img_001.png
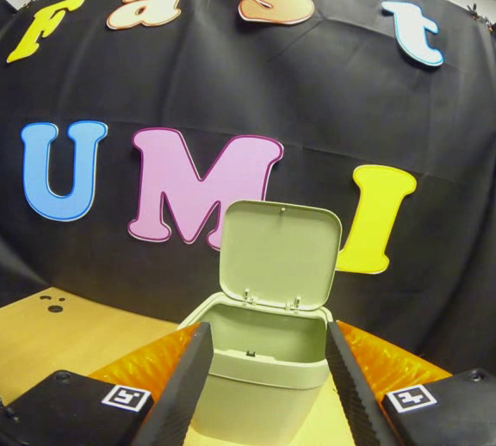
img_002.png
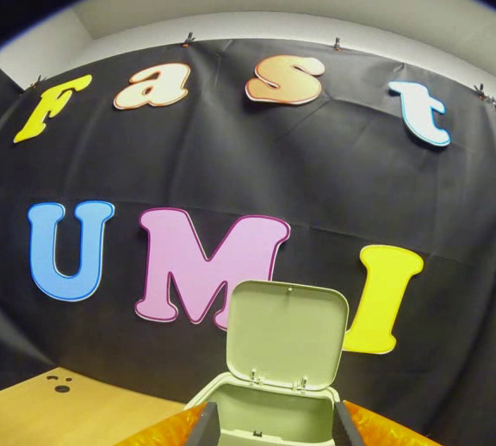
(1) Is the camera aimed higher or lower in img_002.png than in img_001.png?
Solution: Higher
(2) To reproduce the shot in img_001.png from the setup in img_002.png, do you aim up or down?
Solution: Down
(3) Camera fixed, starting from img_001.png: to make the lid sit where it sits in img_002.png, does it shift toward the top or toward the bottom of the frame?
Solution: Toward the bottom
